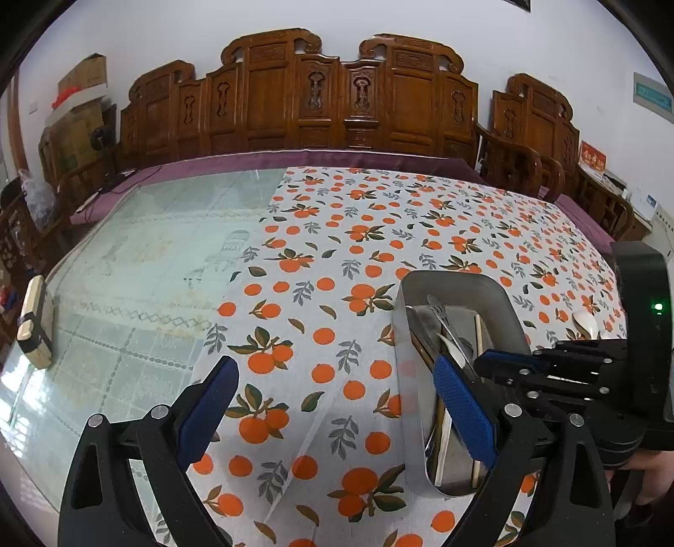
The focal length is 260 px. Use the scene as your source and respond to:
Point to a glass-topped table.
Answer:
[126, 261]

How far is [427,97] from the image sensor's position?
954 millimetres

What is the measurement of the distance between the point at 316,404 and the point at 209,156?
137.0 cm

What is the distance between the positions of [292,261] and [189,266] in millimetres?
160

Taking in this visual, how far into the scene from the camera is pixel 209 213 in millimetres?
449

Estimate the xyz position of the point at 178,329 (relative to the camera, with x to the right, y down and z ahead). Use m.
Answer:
(-0.186, 0.051, 0.262)

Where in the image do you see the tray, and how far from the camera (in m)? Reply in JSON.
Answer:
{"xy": [501, 303], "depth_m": 0.240}

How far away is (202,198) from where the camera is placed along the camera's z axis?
500mm

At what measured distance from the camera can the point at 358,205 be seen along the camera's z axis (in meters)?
0.458

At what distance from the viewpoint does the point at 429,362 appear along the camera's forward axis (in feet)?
0.762

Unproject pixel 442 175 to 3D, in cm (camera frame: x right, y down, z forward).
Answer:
(43.4, -45.6, 93.0)

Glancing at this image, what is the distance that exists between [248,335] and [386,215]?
31.0 centimetres

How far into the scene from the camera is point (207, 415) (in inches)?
3.05

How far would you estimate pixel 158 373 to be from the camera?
22.0cm

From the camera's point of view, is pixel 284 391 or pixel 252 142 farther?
pixel 252 142

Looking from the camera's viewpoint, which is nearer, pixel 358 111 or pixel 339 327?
pixel 339 327

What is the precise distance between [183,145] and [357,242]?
4.447 feet

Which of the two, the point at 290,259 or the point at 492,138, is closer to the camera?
the point at 290,259

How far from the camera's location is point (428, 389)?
0.216 meters
